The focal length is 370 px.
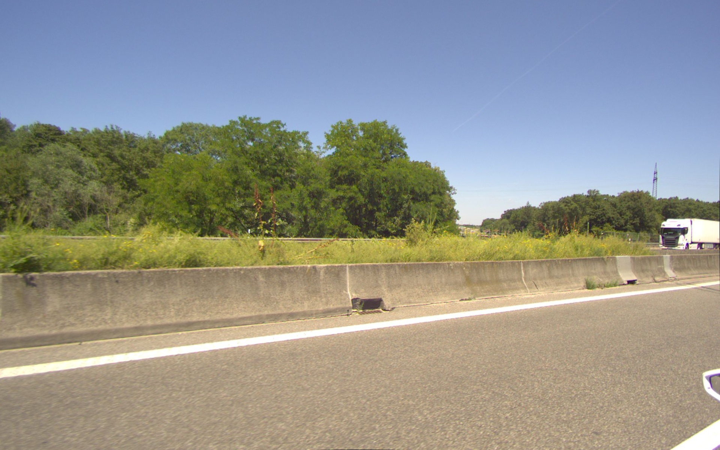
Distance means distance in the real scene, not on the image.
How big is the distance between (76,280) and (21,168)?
42294 millimetres

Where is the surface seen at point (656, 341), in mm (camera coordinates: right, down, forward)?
(4261, 1588, 5354)

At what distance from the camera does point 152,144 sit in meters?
61.1

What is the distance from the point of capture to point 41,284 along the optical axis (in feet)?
16.0

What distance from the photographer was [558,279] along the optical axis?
33.8 ft

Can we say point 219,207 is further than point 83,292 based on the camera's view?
Yes

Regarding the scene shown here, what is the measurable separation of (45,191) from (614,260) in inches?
1644

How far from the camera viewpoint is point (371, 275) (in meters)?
7.37

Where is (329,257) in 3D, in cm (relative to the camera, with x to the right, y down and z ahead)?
(-81, 69, 887)

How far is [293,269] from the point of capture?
6.63 m

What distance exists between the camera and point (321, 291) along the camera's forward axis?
6.87 m

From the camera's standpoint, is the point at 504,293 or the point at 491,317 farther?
the point at 504,293

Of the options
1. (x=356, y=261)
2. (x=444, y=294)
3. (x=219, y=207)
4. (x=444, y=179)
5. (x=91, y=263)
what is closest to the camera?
(x=91, y=263)

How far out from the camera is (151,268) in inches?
218

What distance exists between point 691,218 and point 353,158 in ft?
148

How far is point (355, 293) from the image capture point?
7183 millimetres

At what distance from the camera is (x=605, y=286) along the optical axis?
37.2 feet

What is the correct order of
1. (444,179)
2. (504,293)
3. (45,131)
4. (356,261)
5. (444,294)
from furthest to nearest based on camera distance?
(45,131)
(444,179)
(504,293)
(444,294)
(356,261)

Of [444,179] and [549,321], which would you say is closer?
[549,321]

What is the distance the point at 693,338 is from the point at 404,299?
463 cm

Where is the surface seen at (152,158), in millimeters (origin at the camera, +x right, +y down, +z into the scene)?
(-33900, -10764, 59508)

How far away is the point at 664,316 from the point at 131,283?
9.43 meters

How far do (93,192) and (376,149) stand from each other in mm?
29455
